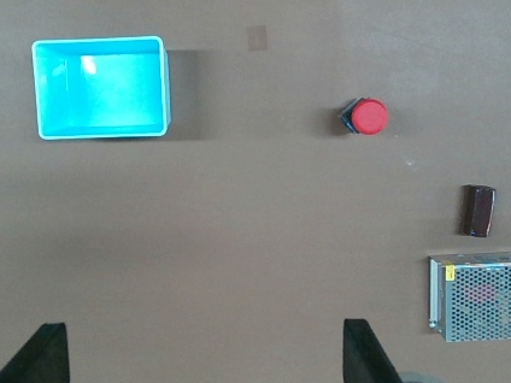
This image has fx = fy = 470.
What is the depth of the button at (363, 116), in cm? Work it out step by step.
Real size ≈ 3.9 cm
Edge pixels: (363, 98), (363, 134)
Size in pixels = 134 - 98 = 36 px
Depth = focal length · real size / size in pixels = 470 · 3.9 / 36 = 50.9 cm
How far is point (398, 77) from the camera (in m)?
0.57
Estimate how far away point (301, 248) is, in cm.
59.8
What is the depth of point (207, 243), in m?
0.60
